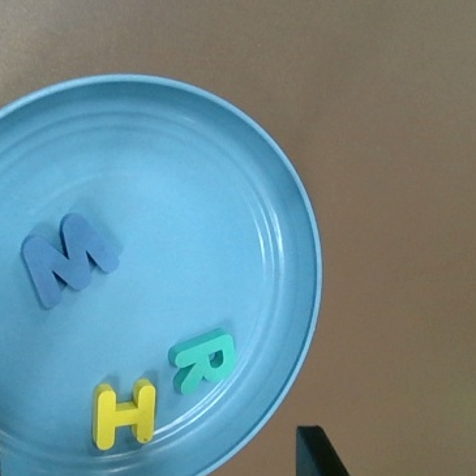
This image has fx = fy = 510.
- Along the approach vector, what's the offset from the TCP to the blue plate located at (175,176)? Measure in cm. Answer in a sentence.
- The fingertips would draw level with the blue plate located at (175,176) after a forward move of 8.8 cm.
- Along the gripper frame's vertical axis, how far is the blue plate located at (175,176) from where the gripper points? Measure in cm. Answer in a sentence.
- The gripper's vertical error to the blue plate located at (175,176), expressed in its own frame, is 8.5 cm up.
